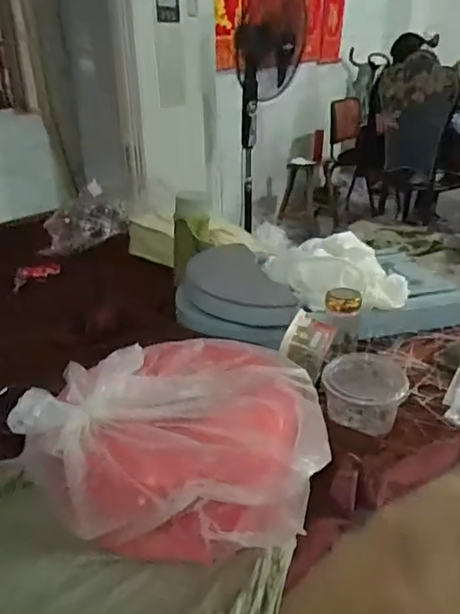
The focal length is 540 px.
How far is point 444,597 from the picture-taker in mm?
518

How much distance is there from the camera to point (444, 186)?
99.68 inches

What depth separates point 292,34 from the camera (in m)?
2.14

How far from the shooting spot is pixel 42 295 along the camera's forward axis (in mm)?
1194

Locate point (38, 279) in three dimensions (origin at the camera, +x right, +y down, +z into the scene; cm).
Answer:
(-41.1, -5.8, 117.1)

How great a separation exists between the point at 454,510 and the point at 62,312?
939 mm

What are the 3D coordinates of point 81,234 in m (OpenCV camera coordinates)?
(-0.320, -0.155, 1.178)

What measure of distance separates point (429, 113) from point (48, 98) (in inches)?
61.58

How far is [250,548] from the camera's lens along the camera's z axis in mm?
526

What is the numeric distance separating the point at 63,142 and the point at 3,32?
0.38 m

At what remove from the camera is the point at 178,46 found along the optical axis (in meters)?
1.91

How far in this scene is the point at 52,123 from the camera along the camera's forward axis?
1994 mm

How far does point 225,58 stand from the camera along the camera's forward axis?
8.064 ft

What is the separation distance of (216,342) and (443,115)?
2.08 metres

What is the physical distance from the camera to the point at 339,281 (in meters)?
0.92

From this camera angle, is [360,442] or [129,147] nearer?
[360,442]

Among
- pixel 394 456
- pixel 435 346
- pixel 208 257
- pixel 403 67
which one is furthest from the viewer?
pixel 403 67

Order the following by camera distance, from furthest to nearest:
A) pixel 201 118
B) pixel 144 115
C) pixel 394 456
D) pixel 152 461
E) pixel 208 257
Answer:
pixel 201 118, pixel 144 115, pixel 208 257, pixel 394 456, pixel 152 461

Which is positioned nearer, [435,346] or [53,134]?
[435,346]

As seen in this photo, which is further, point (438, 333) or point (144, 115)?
point (144, 115)

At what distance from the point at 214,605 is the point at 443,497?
11.57 inches

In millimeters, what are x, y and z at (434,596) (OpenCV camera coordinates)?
(199, 281, 519)

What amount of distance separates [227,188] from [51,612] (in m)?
2.37
